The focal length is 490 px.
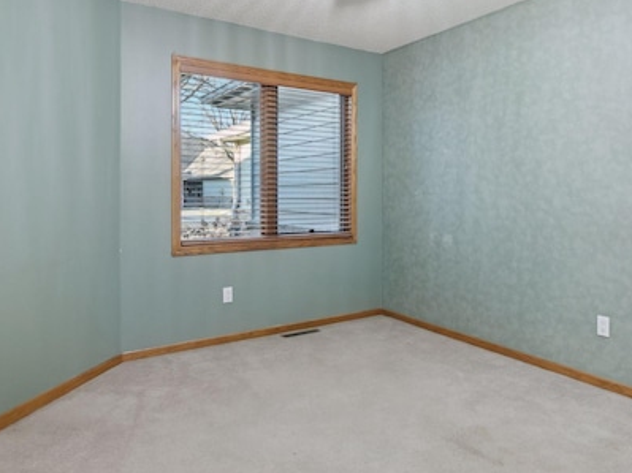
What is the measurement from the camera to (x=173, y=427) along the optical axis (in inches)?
101

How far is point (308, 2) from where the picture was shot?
128 inches

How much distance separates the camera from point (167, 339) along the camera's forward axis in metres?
3.76

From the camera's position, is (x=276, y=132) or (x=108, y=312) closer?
(x=108, y=312)

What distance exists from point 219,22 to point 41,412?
9.14 feet

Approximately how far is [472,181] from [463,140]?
338mm

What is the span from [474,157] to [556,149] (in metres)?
0.70

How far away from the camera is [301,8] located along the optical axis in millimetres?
3382

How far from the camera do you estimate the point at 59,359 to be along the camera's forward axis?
3035mm

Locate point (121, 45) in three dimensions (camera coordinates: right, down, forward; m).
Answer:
(-1.32, -1.32, 3.46)

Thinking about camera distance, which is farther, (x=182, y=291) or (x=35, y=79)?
(x=182, y=291)

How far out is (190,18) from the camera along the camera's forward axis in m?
3.63

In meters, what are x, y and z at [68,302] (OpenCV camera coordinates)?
(-1.44, 0.38, 3.11)

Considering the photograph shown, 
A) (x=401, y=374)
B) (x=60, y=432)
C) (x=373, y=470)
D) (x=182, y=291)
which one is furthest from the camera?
(x=182, y=291)

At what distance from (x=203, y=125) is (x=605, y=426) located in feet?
10.7

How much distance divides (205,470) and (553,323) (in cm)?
224

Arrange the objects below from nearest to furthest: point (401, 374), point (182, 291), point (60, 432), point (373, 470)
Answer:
point (373, 470), point (60, 432), point (401, 374), point (182, 291)

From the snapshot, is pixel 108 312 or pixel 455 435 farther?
pixel 108 312

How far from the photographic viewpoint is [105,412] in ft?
9.11

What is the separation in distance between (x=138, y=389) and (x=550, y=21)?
341 cm

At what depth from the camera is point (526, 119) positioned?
3.20 meters

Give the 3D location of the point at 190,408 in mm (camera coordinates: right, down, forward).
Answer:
(-647, 906, 2766)

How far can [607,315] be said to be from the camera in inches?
110
